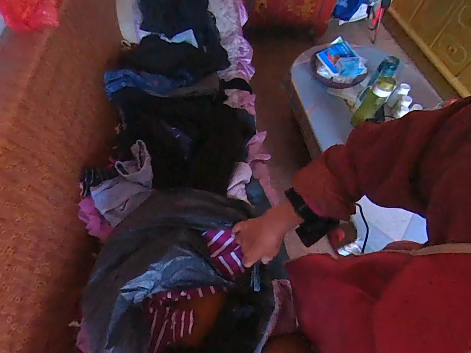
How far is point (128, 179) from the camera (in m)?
0.75
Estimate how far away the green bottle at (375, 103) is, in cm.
100.4
